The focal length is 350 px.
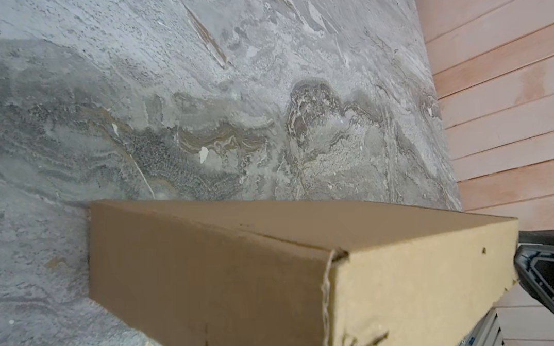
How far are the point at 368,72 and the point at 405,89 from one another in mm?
130

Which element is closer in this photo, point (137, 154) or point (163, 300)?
point (163, 300)

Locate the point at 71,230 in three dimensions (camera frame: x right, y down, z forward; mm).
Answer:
(-110, 30, 199)

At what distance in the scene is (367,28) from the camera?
0.531 m

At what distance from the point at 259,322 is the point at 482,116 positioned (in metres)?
0.790

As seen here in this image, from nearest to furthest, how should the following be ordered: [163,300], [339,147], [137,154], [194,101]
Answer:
[163,300]
[137,154]
[194,101]
[339,147]

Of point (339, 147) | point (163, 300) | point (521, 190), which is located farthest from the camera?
point (521, 190)

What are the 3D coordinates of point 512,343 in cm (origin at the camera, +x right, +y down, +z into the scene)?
(53.1, 36.0, 71.3)

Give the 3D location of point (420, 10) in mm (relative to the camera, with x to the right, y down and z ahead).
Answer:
(339, -355, 798)

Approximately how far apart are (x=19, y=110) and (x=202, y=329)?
0.152 metres

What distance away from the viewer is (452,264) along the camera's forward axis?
156 mm

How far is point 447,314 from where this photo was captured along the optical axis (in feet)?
0.495

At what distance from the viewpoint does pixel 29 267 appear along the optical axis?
0.183 m

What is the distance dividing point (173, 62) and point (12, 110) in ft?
0.349

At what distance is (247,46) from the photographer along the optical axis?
330 mm

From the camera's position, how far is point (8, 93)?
0.638ft

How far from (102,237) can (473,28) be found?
2.678 feet

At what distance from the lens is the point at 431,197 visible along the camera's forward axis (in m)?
0.584

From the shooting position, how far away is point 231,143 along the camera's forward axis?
29.1 cm

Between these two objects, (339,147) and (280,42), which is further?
(339,147)

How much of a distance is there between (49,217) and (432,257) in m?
0.191

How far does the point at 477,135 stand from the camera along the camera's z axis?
0.736m
